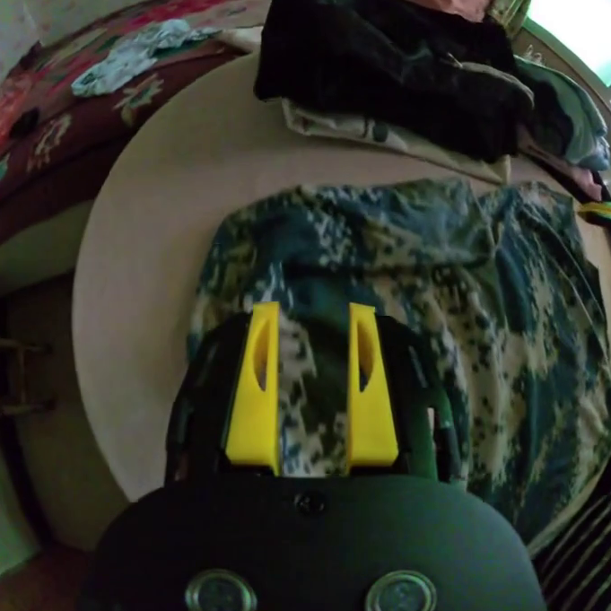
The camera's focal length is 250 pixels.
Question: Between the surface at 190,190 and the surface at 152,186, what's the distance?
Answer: 0.060 m.

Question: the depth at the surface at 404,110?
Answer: 0.237 m.

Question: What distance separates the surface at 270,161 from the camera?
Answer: 0.295 m.

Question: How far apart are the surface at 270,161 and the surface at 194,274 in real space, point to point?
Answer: 0.171 m.

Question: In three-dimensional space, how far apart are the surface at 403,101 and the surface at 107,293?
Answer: 0.412 m.

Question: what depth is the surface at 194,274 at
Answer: 0.262 m.

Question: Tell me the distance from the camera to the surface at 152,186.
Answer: 0.277 m.

